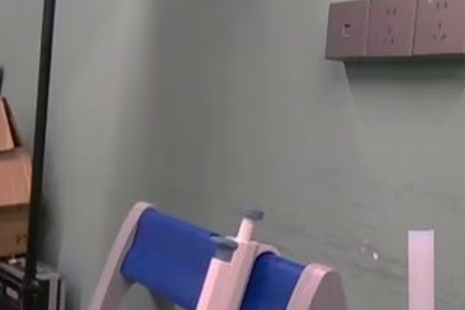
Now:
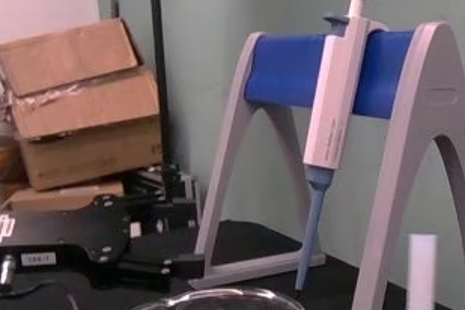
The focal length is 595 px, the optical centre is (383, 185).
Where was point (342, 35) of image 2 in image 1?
[228, 260]
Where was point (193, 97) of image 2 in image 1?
[72, 189]
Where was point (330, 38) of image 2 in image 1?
[215, 262]
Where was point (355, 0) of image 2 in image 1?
[246, 223]
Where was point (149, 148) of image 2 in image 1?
[14, 237]
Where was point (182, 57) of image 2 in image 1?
[66, 147]
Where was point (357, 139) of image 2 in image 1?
hidden
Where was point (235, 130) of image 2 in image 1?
[107, 306]
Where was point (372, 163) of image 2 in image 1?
hidden
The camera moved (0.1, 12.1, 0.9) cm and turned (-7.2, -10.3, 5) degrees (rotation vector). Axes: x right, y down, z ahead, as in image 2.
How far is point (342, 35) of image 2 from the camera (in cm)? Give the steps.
Same point in image 1: (228, 260)
Lens distortion: small
With the camera's turn undone = (228, 260) rotated by (7.2, 10.3, -5) degrees = (343, 192)
Parallax in y = 192 − 35 = 157 px
Pixels from centre = 192 − 185 = 7 px
Depth = (focal length × move down − pixels from centre × move ahead) ÷ parallax = (595 × 12.1 − 7 × 0.9) ÷ 157 = (7199.5 − 6.3) ÷ 157 = 7193.2 ÷ 157 = 45.8 cm
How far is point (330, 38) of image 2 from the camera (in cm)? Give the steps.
Same point in image 1: (215, 262)
Lens distortion: small
With the camera's turn undone = (215, 262) rotated by (7.2, 10.3, -5) degrees = (331, 195)
Parallax in y = 195 − 38 = 157 px
Pixels from centre = 195 − 185 = 10 px
Depth = (focal length × move down − pixels from centre × move ahead) ÷ parallax = (595 × 12.1 − 10 × 0.9) ÷ 157 = (7199.5 − 9) ÷ 157 = 7190.5 ÷ 157 = 45.8 cm
